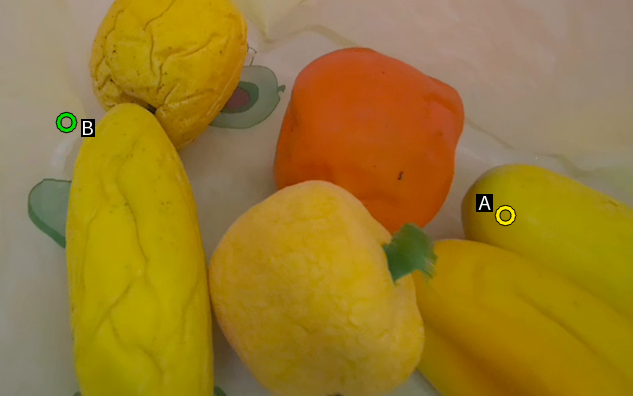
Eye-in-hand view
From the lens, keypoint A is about 8.1 in away.
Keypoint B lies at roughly 8.3 in from the camera.
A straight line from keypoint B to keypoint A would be 7.7 in long.
